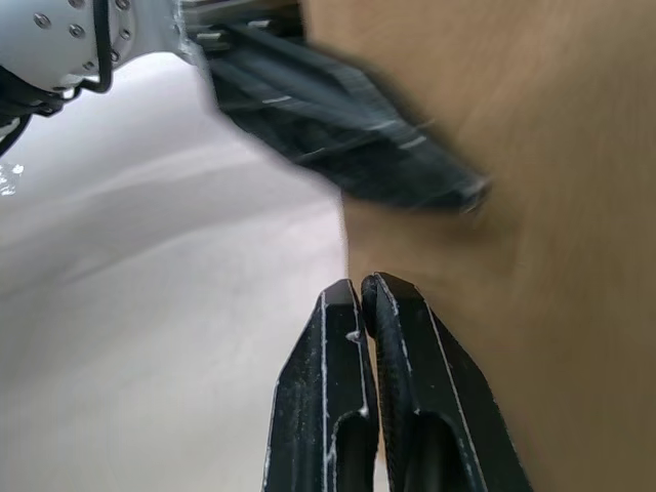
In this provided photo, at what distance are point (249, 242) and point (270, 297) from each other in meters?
0.039

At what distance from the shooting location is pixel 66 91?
18.9cm

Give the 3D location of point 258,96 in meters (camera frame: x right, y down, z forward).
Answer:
(-0.015, -0.035, 0.095)

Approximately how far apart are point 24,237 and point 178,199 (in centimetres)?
10.3

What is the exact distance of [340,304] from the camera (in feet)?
0.255

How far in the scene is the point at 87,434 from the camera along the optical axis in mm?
160

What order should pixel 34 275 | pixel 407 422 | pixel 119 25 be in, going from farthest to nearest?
pixel 34 275
pixel 119 25
pixel 407 422

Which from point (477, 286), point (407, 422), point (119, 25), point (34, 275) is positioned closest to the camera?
point (407, 422)

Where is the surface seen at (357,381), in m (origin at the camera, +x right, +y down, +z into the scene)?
(0.005, 0.021, 0.063)

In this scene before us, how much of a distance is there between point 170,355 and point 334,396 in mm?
138

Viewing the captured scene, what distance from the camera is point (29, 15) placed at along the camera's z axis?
15.5cm

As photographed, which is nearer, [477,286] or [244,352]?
[477,286]

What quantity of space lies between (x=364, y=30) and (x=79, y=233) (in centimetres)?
22.9

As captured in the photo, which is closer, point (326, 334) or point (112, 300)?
point (326, 334)

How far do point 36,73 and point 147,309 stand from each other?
11.4cm

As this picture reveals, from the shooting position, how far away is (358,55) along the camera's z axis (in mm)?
88

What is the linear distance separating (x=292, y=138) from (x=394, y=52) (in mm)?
28

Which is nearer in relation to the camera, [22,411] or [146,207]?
[22,411]

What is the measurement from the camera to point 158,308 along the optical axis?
196 mm

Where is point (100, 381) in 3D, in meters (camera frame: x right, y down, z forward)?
(-0.097, 0.059, 0.175)

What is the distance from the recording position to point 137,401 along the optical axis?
0.542ft

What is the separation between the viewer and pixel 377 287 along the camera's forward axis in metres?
0.082

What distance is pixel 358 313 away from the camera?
7.6 centimetres
